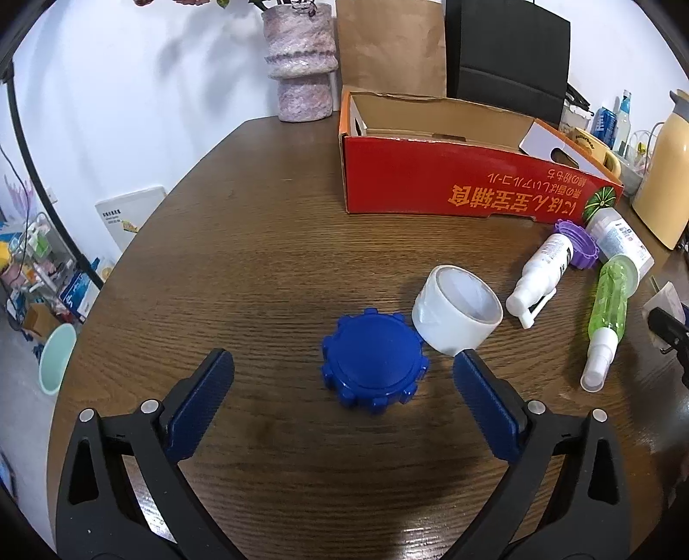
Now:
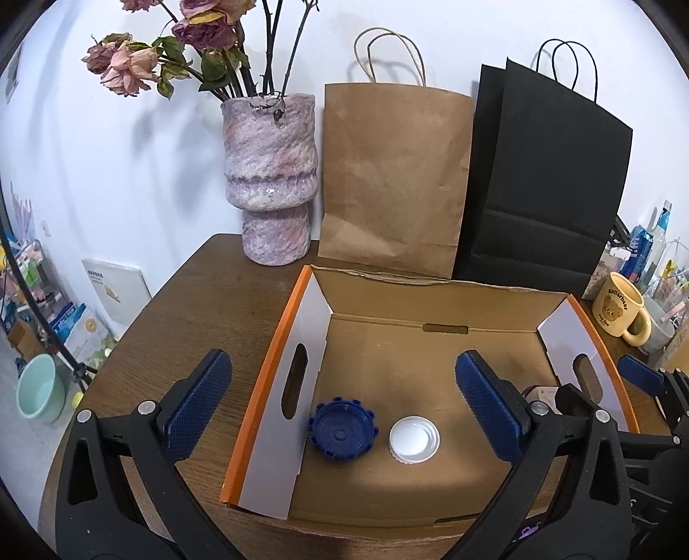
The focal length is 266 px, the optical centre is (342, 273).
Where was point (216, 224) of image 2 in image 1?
[244, 115]
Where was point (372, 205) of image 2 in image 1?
[379, 73]
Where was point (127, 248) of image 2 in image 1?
[149, 168]
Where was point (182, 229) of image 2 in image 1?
[210, 129]
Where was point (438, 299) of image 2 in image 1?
[439, 113]
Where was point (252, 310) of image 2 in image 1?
[302, 138]
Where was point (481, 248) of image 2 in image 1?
[463, 95]
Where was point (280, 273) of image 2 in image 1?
[315, 124]
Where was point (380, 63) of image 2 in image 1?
out of view
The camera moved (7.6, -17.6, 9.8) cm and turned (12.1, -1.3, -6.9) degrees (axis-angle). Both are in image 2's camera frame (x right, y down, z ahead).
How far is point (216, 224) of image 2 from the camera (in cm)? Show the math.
Same point in image 1: (244, 115)
Lens distortion: too large to triangulate
Depth by eye ≈ 48.2 cm
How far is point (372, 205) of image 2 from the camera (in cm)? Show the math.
Same point in image 1: (379, 73)
Lens distortion: too large to triangulate
Depth by eye ≈ 35.7 cm
